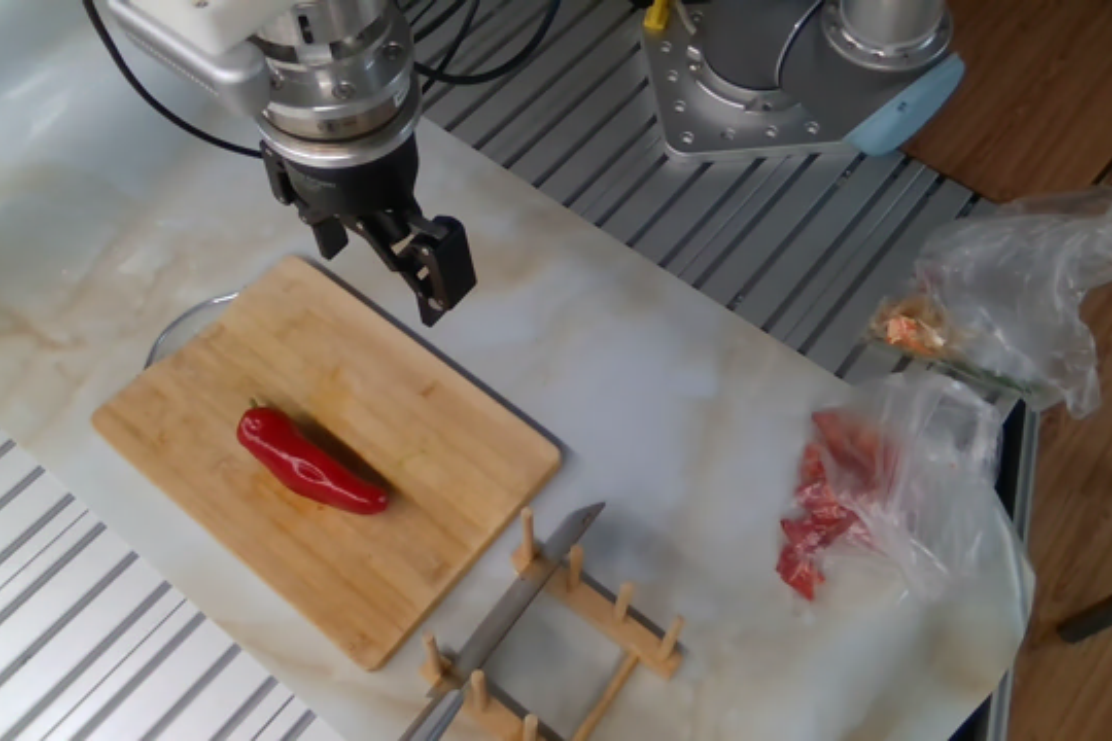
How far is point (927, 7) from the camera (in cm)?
77.5
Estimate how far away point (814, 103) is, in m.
0.915
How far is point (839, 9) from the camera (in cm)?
83.5
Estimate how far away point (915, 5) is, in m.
0.773
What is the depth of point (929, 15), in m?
0.784
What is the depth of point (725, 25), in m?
0.950
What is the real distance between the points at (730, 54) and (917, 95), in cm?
20.8
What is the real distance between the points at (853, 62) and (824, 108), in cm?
7.1
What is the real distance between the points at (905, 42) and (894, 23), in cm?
2.3
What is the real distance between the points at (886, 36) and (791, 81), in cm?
12.6
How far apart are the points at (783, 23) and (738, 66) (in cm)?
7.9
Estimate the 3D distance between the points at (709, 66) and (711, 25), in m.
0.045
